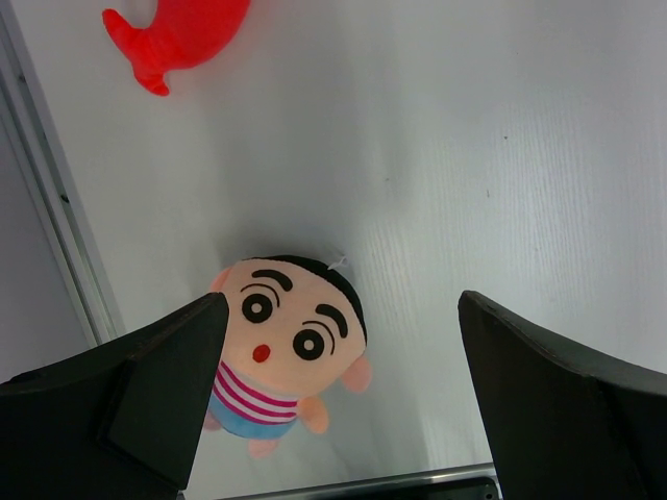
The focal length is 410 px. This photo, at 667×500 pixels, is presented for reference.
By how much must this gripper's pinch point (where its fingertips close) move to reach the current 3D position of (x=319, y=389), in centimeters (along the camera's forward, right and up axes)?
(15.0, -1.5, -8.3)

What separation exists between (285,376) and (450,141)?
22.6 centimetres

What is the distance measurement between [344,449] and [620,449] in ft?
1.289

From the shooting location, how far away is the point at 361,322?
30.9cm

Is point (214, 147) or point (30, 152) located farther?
point (30, 152)

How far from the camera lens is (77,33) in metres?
0.322

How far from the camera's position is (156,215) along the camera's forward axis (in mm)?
358

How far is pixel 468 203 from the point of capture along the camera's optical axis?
1.136 feet

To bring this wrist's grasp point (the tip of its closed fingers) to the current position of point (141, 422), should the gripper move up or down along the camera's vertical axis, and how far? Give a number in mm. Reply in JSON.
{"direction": "down", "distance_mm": 18}

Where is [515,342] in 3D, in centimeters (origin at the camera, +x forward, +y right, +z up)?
(9.9, 4.3, -2.2)

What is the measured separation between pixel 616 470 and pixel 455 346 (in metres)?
0.326

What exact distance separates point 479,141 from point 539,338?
269 mm

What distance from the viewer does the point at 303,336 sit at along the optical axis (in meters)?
0.283

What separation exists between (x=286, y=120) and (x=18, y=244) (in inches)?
10.85

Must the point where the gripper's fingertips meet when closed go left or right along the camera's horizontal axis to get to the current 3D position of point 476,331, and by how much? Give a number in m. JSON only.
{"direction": "right", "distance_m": 0.043}

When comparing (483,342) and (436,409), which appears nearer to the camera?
(483,342)

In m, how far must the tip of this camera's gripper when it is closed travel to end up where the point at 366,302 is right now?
0.226

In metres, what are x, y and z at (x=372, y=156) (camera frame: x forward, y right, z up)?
(0.339, 0.028, 0.078)

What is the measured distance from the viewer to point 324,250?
36.0cm

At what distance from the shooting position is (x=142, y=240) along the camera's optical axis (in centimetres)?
36.4

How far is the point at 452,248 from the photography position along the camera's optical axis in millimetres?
356

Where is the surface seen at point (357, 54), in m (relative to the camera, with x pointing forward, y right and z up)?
(0.319, 0.015, 0.154)

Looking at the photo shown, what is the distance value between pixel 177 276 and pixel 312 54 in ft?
0.737

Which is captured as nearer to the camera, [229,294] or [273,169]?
[229,294]

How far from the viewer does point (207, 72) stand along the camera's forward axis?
1.069 feet

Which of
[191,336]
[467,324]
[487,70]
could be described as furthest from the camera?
[487,70]

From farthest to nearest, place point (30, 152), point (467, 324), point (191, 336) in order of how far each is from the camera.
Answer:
point (30, 152)
point (467, 324)
point (191, 336)
